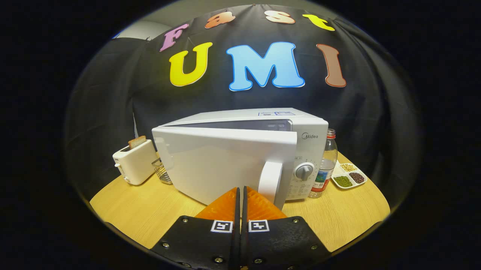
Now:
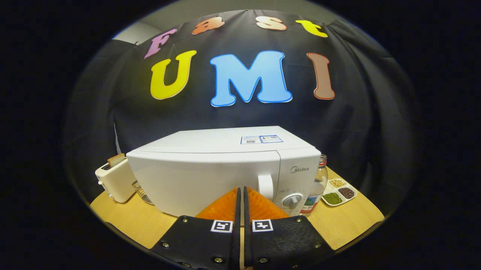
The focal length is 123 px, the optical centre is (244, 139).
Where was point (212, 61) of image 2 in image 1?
[228, 51]
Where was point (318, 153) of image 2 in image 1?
[326, 122]
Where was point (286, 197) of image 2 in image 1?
[299, 166]
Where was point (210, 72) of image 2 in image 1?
[227, 61]
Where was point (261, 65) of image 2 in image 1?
[274, 54]
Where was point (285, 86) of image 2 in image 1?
[298, 72]
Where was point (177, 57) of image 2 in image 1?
[194, 49]
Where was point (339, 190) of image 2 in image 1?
[350, 174]
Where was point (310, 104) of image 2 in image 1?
[323, 90]
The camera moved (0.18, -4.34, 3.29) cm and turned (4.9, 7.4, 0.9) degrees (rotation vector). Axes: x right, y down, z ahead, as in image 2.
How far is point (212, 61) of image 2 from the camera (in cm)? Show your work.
Same point in image 1: (228, 51)
Lens distortion: too large to triangulate
Depth by eye ≈ 45.1 cm
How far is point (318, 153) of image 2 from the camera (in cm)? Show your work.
Same point in image 1: (326, 122)
Lens distortion: too large to triangulate
Depth by eye ≈ 16.4 cm
